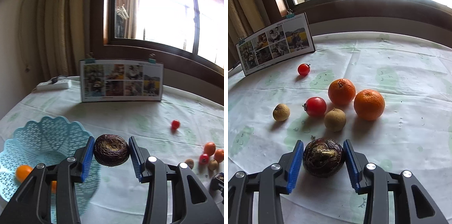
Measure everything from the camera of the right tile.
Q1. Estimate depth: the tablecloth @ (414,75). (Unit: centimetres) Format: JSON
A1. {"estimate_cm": 20.5}

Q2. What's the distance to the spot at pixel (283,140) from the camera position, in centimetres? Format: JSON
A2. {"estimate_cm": 15.3}

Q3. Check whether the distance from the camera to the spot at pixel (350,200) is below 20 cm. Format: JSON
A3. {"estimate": true}

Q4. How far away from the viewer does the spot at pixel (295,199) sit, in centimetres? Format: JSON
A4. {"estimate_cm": 9.9}

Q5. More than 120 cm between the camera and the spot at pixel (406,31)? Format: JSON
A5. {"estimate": false}

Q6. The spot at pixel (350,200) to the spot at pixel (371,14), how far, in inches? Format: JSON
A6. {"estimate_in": 29.7}

